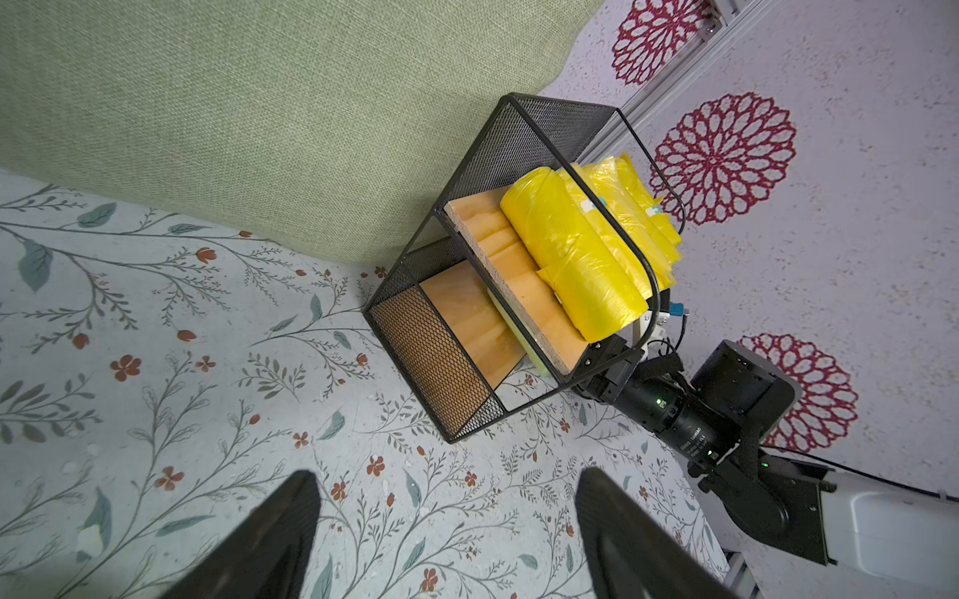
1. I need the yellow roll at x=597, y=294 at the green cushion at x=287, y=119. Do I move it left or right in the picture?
left
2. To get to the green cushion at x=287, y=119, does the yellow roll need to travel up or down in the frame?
up
